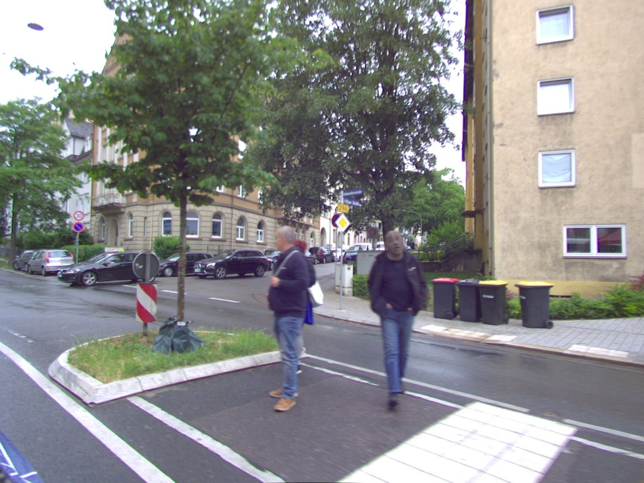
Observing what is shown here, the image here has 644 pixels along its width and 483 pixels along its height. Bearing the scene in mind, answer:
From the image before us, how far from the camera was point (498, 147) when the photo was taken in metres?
16.0

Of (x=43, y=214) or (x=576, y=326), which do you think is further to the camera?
(x=43, y=214)

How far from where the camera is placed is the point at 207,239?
30855 mm

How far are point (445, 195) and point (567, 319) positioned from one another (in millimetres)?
69771

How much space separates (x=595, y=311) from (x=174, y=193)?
11.3 m

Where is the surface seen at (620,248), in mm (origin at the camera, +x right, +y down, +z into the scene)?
(11754, 260, 16064)

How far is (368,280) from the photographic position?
4409 mm

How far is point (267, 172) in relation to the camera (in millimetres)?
5359

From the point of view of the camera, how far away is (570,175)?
15215 mm

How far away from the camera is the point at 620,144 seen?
14652 mm

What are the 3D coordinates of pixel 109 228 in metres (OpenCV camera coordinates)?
(-18.66, -1.07, 34.86)

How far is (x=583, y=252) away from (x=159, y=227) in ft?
89.4

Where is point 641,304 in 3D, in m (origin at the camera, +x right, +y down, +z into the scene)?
(8.71, 1.68, 11.13)

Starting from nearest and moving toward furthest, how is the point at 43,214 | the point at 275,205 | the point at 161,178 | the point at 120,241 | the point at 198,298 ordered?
the point at 161,178
the point at 198,298
the point at 275,205
the point at 43,214
the point at 120,241

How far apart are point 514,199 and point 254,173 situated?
524 inches

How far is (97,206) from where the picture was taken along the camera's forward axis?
34643 millimetres

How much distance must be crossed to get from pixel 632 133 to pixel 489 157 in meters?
5.30

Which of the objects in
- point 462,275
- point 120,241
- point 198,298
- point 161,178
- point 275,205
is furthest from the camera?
point 120,241

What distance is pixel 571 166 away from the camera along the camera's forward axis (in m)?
15.2

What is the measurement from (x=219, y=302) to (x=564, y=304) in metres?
10.2

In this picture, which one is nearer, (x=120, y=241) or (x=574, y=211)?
(x=574, y=211)

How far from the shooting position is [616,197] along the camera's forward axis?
1465cm

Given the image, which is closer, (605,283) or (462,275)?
(605,283)
